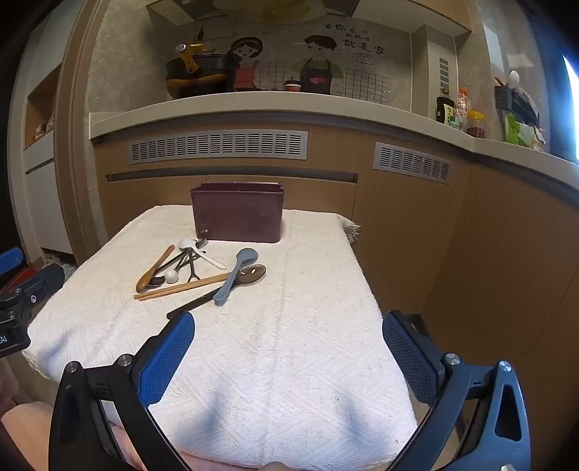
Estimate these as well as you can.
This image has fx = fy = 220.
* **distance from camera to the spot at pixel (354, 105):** 47.8 centimeters
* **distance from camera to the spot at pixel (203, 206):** 41.0 centimeters
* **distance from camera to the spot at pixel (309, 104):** 48.6 centimeters
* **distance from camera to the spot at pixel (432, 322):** 73.4 centimeters
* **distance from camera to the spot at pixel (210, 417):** 14.5 centimeters
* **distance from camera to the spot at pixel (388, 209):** 62.9 centimeters
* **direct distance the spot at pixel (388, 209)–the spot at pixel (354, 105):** 32.4 centimeters
